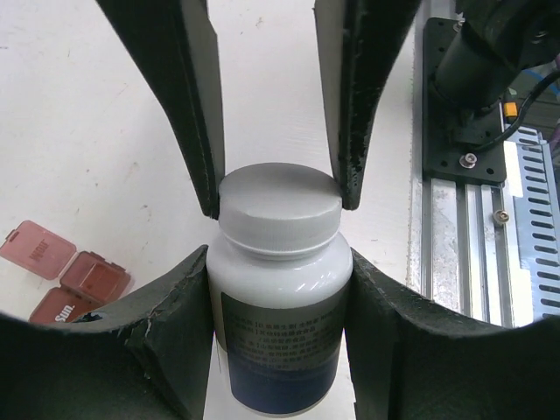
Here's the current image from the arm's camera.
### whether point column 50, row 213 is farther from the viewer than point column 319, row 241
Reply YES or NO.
YES

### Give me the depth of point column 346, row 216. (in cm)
27.9

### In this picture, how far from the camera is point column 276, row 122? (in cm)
31.5

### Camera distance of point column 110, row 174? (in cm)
28.8

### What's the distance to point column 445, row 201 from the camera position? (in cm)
29.0

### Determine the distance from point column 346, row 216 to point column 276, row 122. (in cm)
11.0

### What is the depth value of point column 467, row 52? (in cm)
27.3

